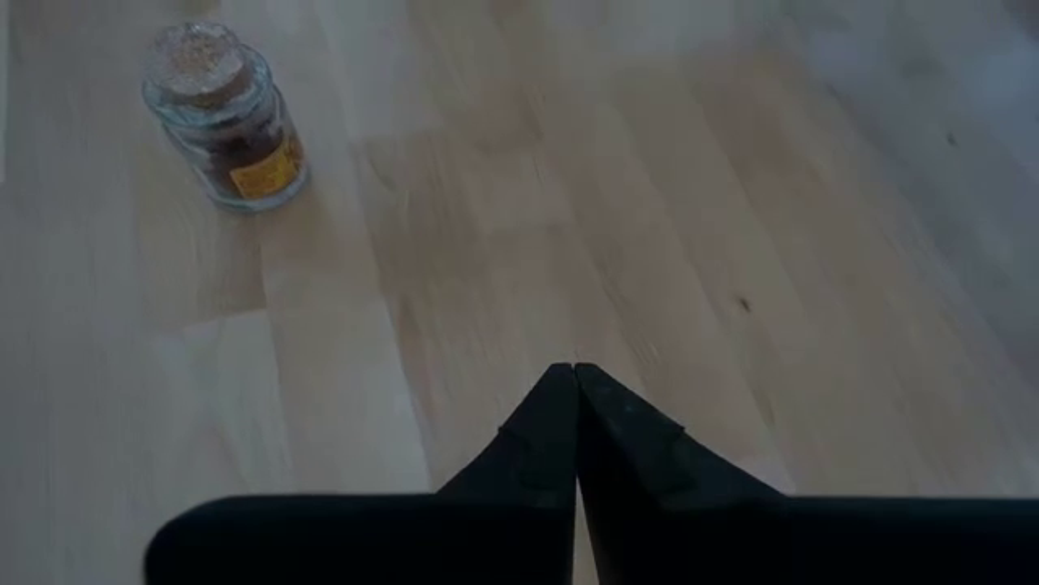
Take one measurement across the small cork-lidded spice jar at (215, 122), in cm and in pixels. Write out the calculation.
Actual size ≈ 3.9 cm
Edge pixels: (178, 147), (274, 83)
Size in the image = √((274 - 178)² + (147 - 83)²) = 115 px
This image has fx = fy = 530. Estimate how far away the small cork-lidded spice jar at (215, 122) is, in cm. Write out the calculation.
Depth = focal length · actual size / size in the image = 530 · 3.9 / 115 = 18.0 cm
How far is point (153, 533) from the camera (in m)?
0.164
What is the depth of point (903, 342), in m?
0.231
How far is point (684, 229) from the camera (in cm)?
23.7
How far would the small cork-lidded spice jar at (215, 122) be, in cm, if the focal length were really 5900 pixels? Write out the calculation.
Depth = focal length · actual size / size in the image = 5900 · 3.9 / 115 = 200.1 cm
